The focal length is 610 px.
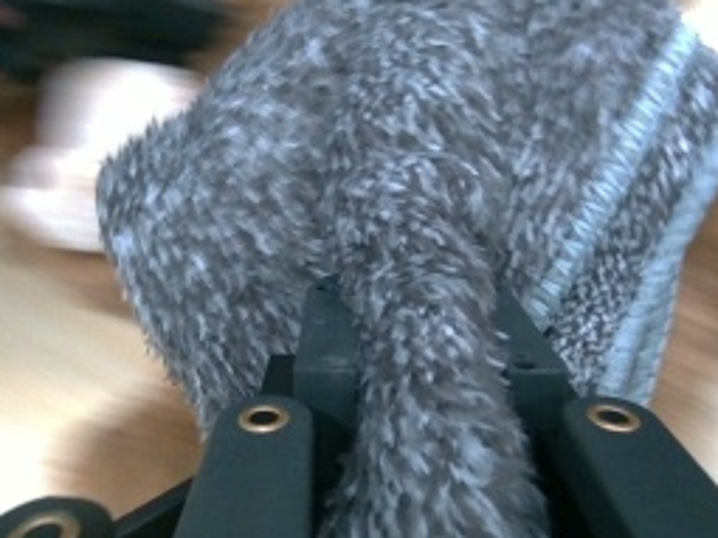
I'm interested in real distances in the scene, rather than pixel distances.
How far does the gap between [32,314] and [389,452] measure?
201 mm

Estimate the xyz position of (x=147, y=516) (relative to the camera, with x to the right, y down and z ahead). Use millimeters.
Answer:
(-24, 28, 68)

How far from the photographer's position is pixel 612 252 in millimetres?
118

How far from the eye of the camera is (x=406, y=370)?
2.98 inches

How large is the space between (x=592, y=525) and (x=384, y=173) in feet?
0.203

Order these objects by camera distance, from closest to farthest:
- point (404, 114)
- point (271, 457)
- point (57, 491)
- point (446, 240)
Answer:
point (271, 457) → point (446, 240) → point (404, 114) → point (57, 491)

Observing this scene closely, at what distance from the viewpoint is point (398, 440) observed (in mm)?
70

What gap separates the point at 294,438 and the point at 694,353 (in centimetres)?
19.9

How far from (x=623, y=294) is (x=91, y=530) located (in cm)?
9.8

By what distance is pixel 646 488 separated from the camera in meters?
0.060

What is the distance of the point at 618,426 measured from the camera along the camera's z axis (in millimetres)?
70

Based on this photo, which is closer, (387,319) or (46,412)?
(387,319)

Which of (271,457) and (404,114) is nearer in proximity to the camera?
(271,457)

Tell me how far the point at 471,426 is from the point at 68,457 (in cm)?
17.7

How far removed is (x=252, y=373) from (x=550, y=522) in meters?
0.054

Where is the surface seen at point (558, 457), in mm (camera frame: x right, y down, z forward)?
(23, 22, 71)

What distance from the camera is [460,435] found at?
0.224ft

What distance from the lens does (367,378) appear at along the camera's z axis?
7.9cm

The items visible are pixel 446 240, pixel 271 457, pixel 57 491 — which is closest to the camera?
pixel 271 457

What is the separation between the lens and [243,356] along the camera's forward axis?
0.105 metres

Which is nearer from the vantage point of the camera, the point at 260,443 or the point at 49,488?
the point at 260,443

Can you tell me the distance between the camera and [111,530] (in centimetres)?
6.2

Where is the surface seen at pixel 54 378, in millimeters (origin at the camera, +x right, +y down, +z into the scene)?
(-108, 39, 214)
